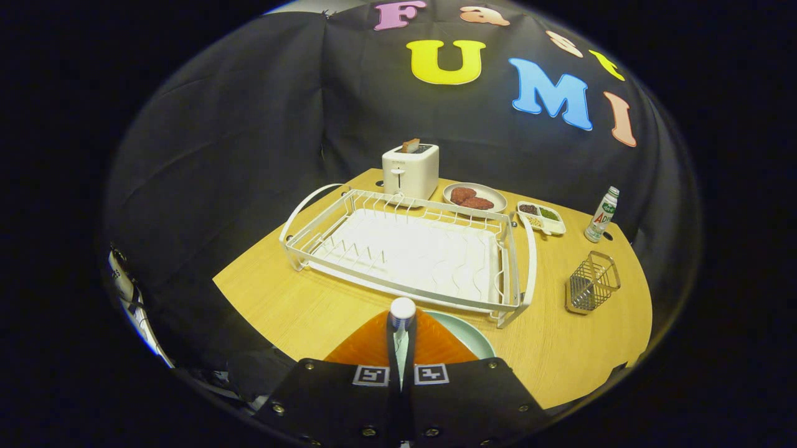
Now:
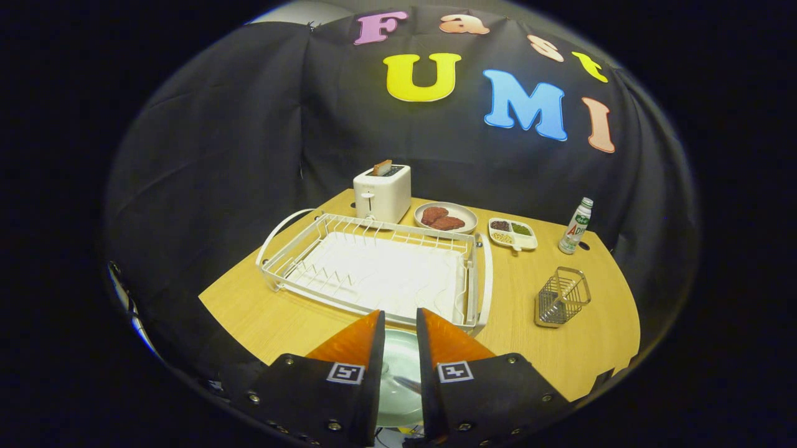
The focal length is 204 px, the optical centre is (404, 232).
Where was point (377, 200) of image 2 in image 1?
[407, 177]
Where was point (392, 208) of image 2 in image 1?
[422, 185]
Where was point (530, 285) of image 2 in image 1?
[560, 270]
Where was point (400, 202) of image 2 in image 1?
[429, 181]
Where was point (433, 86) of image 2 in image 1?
[459, 70]
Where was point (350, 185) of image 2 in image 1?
[375, 164]
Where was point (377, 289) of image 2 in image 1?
[411, 268]
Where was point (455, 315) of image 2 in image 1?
[493, 295]
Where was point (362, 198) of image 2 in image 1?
[391, 175]
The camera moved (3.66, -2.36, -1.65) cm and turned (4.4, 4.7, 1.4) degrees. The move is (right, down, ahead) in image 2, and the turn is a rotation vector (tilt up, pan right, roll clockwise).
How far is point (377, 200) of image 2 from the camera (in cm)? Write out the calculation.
In image 1: (407, 177)
Lens distortion: too large to triangulate
Depth: about 53.8 cm
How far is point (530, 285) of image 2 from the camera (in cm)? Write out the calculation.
In image 1: (560, 270)
Lens distortion: too large to triangulate
Depth: about 39.3 cm
